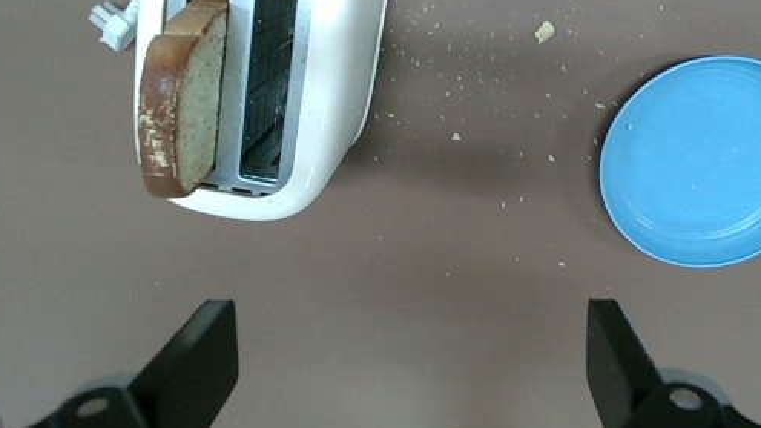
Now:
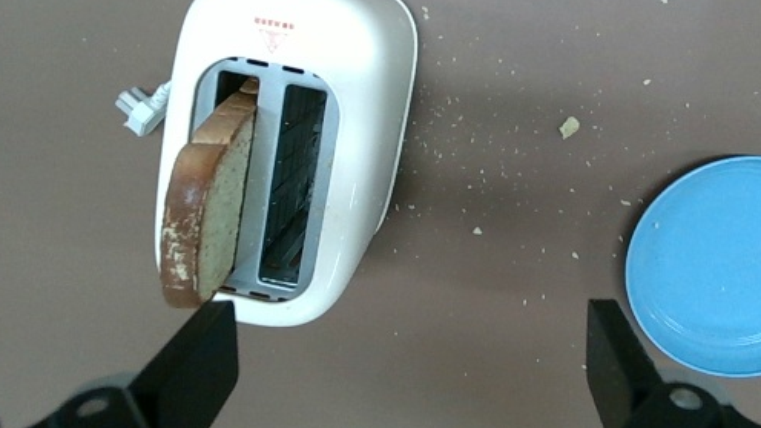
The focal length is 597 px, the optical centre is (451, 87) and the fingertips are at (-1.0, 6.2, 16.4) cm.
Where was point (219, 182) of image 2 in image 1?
[193, 73]
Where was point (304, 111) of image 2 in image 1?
[278, 13]
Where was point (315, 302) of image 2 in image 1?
[296, 196]
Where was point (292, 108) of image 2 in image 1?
[264, 5]
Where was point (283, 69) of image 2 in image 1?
out of view
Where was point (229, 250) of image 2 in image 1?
[209, 146]
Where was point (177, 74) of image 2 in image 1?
out of view
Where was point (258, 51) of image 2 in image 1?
out of view
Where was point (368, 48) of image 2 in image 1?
out of view
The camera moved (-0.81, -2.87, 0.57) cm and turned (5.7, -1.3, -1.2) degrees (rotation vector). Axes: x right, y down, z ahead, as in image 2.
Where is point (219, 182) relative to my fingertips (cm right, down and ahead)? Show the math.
In image 1: (193, 73)
Lens distortion: small
Corrected for the turn = (193, 73) rotated by (-5.7, 1.3, 1.2) degrees = (208, 127)
Shift in y = 127 - 182 = -55 px
Pixels from centre = 127 - 87 = 40 px
Depth = (focal length * move down - pixels from centre * move ahead) / shift = (597 * (-2.87) - 40 * 0.57) / (-55) = (-1713.39 - 22.8) / (-55) = -1736.19 / (-55) = 31.6 cm
Right of the camera = (x - centre x) * depth / focal length = (219 - 451) * 31.6 / 597 = -12.3 cm
Down from the camera = (y - centre y) * depth / focal length = (182 - 87) * 31.6 / 597 = 5.0 cm
From the fingertips = (right, down, depth) - fingertips = (-12.3, 5.0, 31.6) - (-1.0, 6.2, 16.4) = (-11.3, -1.2, 15.2) cm
Between the fingers? no
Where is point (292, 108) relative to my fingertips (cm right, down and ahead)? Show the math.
In image 1: (264, 5)
Lens distortion: small
Corrected for the turn = (264, 5) rotated by (-5.7, 1.3, 1.2) degrees = (281, 62)
Shift in y = 62 - 108 = -46 px
Pixels from centre = 62 - 87 = -25 px
Depth = (focal length * move down - pixels from centre * move ahead) / shift = (597 * (-2.87) - (-25) * 0.57) / (-46) = (-1713.39 - (-14.25)) / (-46) = -1699.14 / (-46) = 36.9 cm
Right of the camera = (x - centre x) * depth / focal length = (292 - 451) * 36.9 / 597 = -9.8 cm
Down from the camera = (y - centre y) * depth / focal length = (108 - 87) * 36.9 / 597 = 1.3 cm
From the fingertips = (right, down, depth) - fingertips = (-9.8, 1.3, 36.9) - (-1.0, 6.2, 16.4) = (-8.8, -4.9, 20.5) cm
Between the fingers? no
